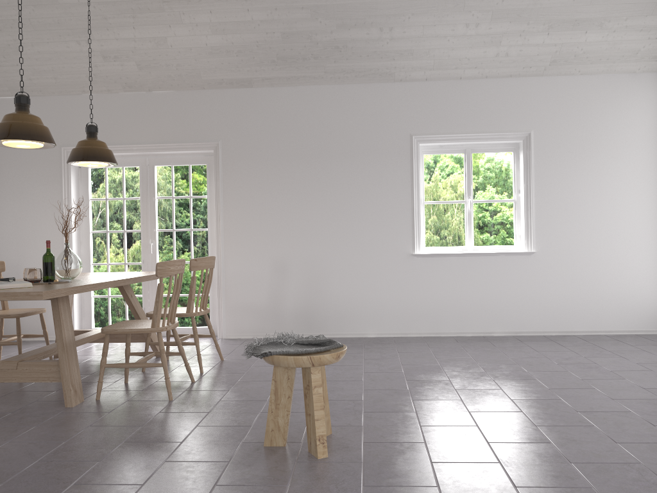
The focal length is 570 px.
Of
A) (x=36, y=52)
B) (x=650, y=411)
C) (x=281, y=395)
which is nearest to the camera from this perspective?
(x=281, y=395)

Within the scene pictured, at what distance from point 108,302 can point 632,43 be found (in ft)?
19.7

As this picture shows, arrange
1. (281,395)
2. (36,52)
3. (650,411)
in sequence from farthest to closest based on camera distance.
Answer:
(36,52)
(650,411)
(281,395)

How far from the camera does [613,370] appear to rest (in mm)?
4235

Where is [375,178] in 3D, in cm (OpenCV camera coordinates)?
(49, -70, 592)

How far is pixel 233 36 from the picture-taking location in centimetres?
548

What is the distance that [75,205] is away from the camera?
6240mm

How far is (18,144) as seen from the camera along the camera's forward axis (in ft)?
12.6

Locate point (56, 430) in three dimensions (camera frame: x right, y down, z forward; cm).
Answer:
(-148, 100, 310)

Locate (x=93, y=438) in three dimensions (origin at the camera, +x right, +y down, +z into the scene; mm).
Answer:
(-1220, 997, 2952)

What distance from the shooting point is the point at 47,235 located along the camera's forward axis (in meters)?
6.14

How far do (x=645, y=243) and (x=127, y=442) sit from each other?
5.21 meters

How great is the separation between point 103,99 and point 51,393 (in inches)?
135

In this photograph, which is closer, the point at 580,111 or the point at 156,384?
the point at 156,384

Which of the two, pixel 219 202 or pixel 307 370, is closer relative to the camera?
pixel 307 370

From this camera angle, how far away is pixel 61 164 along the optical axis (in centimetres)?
612

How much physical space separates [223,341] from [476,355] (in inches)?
99.6

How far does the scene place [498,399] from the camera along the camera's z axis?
11.5 ft

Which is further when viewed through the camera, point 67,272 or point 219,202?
point 219,202

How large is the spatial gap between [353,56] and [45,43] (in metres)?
3.03

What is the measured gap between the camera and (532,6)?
16.9 feet

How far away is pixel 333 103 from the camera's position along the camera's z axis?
594 cm

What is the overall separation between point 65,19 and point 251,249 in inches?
110
